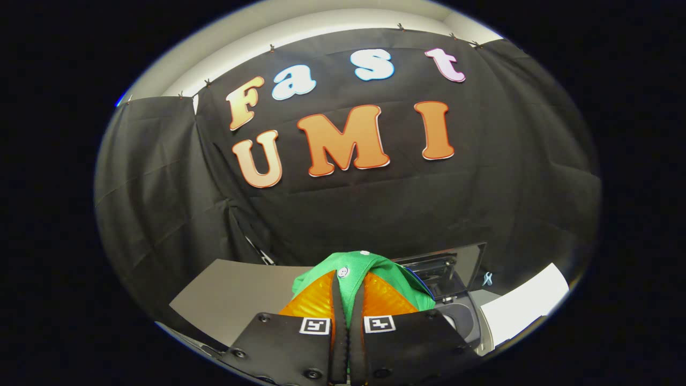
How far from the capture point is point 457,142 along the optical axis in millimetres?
667

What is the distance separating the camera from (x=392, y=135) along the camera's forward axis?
704mm

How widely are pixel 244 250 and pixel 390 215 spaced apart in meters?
1.106

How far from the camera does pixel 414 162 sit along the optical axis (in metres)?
0.725

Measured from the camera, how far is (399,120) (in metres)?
0.680

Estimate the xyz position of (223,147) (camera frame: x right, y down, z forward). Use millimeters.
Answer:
(-791, -384, 859)

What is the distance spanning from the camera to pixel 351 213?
848mm

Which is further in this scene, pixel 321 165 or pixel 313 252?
pixel 313 252

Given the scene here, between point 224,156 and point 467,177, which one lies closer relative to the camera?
point 467,177

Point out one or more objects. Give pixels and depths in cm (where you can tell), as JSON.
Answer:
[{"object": "green buttoned cloth garment", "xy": [356, 271]}, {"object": "flat grey tabletop", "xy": [236, 294], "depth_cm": 54.8}, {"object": "small grey top-loading washing machine", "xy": [464, 317]}, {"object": "black cloth booth wall", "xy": [375, 215], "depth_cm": 83.0}]

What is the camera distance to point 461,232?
31.01 inches

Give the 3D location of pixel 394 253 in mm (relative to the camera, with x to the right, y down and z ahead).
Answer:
(251, 333, 889)

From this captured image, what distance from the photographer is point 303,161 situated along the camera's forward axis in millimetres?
802

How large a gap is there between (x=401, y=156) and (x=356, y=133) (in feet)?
0.746

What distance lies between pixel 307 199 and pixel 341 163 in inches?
10.54

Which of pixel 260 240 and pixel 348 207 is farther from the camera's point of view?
pixel 260 240

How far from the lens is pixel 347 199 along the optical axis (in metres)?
0.827

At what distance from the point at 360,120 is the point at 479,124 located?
2.005 ft
